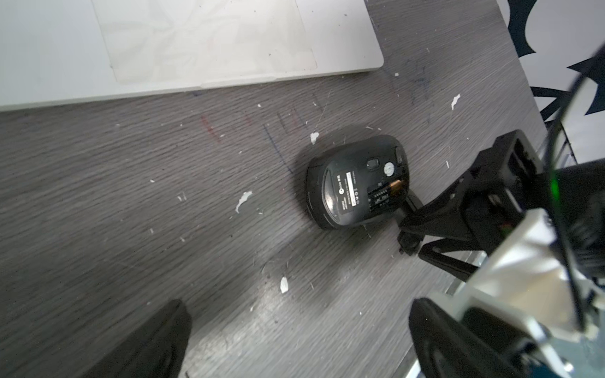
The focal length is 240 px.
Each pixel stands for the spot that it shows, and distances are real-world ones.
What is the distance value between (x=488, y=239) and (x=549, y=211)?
0.030m

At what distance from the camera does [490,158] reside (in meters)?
0.146

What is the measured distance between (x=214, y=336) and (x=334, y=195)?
0.351ft

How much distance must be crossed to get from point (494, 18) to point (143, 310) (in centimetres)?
62.2

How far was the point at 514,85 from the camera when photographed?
0.420 metres

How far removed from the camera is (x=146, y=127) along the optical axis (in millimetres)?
131

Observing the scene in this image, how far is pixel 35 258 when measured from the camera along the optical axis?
0.103 m

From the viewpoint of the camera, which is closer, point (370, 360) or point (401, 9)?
point (370, 360)

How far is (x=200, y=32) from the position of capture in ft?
0.480

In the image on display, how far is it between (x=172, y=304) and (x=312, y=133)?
0.466ft

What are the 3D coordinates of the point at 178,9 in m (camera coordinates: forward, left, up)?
(0.141, 0.078, 0.105)

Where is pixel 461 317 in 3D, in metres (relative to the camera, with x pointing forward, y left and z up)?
(0.114, -0.073, -0.055)

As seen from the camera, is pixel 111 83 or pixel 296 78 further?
pixel 296 78

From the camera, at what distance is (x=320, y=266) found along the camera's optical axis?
0.179m

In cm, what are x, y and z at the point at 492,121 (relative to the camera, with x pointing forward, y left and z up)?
(35.6, -28.1, 9.4)

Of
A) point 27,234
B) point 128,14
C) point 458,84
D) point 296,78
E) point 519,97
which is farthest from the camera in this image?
point 519,97

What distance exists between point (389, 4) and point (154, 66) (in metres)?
0.262

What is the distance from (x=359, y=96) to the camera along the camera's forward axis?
22.2cm

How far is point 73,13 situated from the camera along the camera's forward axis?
114mm

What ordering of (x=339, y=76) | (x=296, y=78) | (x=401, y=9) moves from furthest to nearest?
(x=401, y=9), (x=339, y=76), (x=296, y=78)

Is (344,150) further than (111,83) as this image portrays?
Yes

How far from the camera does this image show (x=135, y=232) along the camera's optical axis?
123 millimetres

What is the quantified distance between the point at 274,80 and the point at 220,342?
164 millimetres
